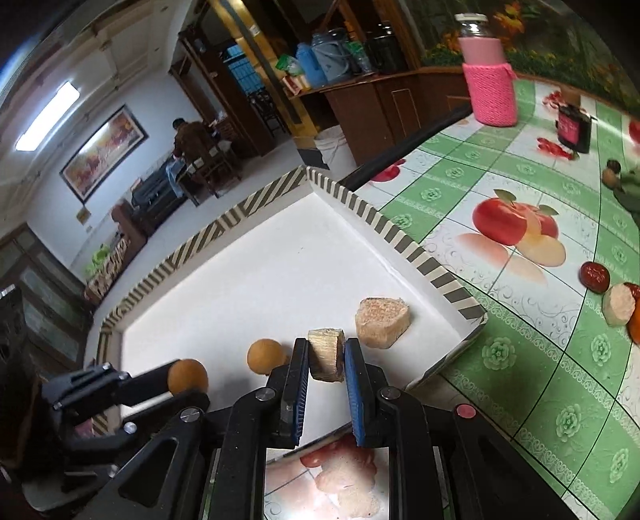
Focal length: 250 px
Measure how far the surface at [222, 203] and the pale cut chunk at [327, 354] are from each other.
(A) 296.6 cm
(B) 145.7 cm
(A)
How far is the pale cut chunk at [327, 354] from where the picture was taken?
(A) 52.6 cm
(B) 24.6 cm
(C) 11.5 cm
(C)
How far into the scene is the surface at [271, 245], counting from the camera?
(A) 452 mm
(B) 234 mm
(B)
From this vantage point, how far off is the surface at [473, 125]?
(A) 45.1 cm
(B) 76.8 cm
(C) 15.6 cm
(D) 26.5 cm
(D)
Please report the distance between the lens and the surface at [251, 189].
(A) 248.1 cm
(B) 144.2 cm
(A)
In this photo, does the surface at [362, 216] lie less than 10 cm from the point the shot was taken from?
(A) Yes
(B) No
(B)
